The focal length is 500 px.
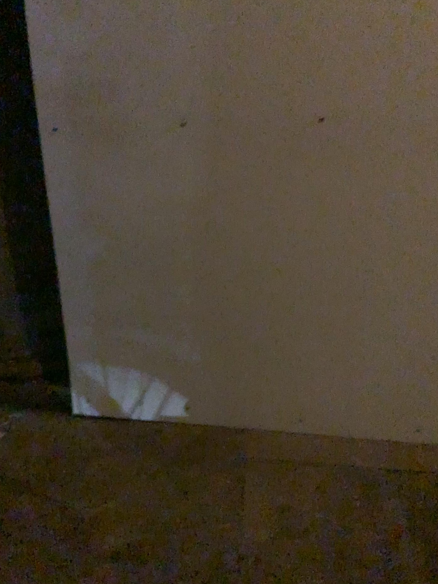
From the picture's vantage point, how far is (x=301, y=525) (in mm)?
1480

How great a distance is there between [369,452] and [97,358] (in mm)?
1033

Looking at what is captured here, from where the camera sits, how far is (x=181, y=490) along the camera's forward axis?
63.2 inches

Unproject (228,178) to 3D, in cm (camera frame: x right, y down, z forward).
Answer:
(3, -35, 155)

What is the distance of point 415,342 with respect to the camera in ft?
5.56

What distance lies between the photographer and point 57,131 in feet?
5.07

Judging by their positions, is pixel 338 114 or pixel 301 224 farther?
pixel 301 224

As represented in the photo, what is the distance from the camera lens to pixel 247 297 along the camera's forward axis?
1.70m

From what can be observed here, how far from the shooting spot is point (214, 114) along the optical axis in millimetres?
1471

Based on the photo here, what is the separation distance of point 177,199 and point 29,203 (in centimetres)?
59

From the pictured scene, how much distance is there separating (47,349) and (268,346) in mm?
883

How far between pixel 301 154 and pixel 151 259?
1.95 feet

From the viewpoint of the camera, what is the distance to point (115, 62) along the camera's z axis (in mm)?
1441

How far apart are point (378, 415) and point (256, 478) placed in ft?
1.68

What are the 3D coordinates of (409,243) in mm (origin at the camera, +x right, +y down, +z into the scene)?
(595, -151, 1568)

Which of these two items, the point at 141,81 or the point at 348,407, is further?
the point at 348,407

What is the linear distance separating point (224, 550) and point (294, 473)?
370 mm

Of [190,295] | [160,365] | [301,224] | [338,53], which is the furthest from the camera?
[160,365]

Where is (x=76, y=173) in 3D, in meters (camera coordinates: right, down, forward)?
(-0.45, -0.38, 1.59)

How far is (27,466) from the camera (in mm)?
1714

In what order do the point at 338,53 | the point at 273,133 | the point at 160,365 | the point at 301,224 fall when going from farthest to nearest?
the point at 160,365 > the point at 301,224 > the point at 273,133 > the point at 338,53

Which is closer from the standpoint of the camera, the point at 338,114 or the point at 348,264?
the point at 338,114

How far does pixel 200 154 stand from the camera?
5.00 ft
